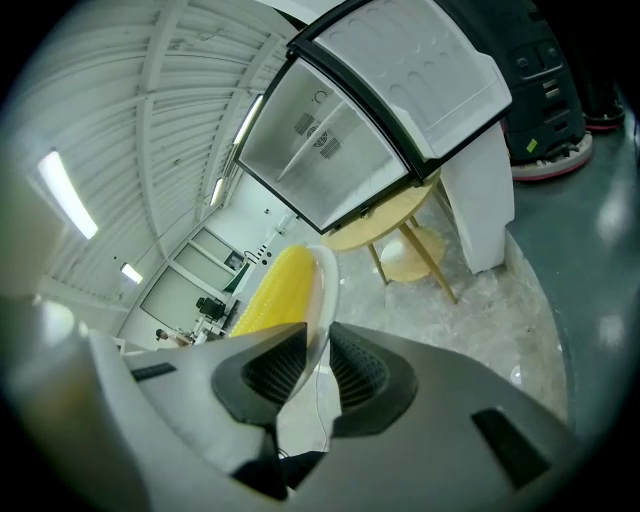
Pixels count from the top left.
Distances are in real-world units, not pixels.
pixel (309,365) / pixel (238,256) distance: 580.1 centimeters
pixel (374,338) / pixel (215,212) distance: 614.4 centimeters
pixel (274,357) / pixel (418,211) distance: 159.2 centimeters
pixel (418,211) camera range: 125.9 centimeters
